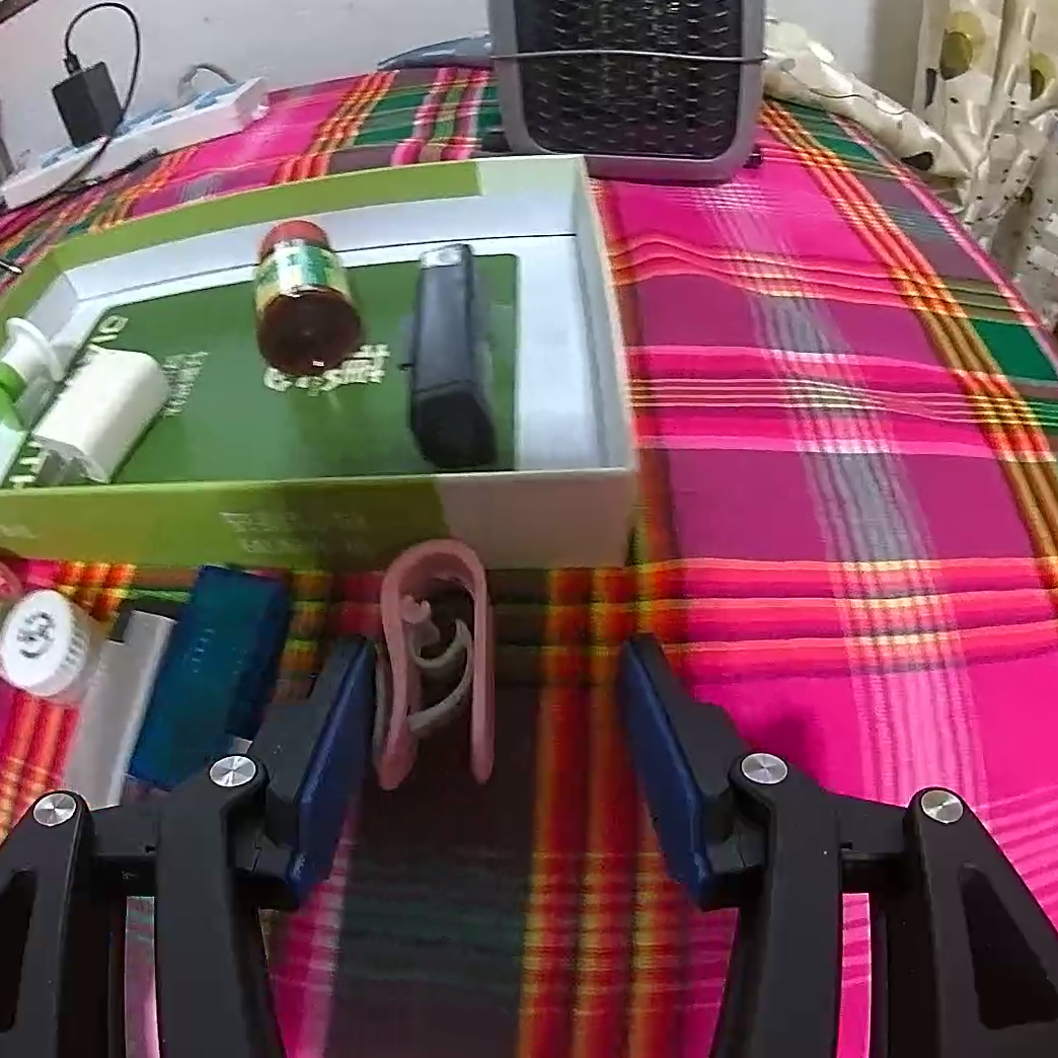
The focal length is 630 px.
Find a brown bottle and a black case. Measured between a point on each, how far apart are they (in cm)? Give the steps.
Brown bottle: at (300, 300), depth: about 16.6 cm
Black case: at (446, 355), depth: about 14.7 cm
Difference across the image: about 4.9 cm
Depth difference = 16.6 - 14.7 = 1.9 cm
Distance = sqrt(difference across the image^2 + depth difference^2) = sqrt(4.9^2 + 1.9^2) = 5.3 cm
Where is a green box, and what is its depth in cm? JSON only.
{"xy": [253, 512], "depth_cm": 12.5}
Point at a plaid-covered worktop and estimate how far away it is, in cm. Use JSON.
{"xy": [849, 443], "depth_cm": 15.4}
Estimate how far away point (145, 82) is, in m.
0.486
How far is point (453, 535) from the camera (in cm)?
12.9
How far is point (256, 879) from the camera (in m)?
0.063
